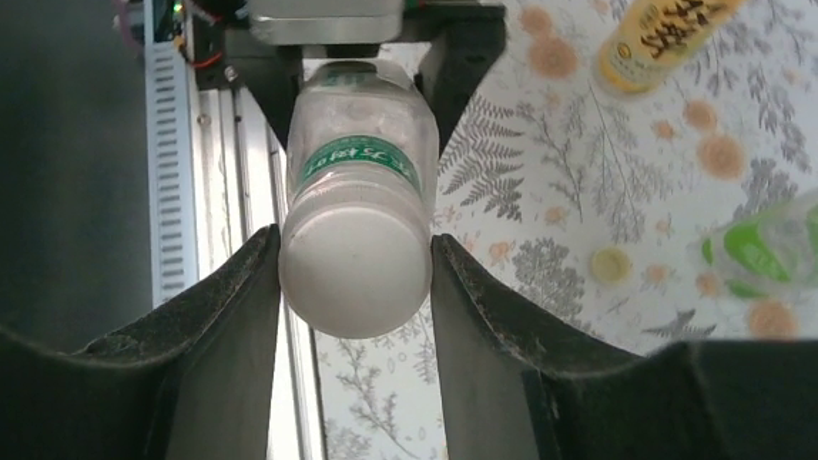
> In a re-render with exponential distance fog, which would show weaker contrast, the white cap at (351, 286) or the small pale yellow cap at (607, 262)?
the small pale yellow cap
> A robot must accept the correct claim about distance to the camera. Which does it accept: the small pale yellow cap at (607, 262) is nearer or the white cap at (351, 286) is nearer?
the white cap is nearer
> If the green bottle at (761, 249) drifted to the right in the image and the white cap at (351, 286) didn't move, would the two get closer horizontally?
no
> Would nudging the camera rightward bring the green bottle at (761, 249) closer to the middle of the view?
yes
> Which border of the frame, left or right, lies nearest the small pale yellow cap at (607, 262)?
right
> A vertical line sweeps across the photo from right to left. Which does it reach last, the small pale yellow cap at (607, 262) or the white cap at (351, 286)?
the white cap
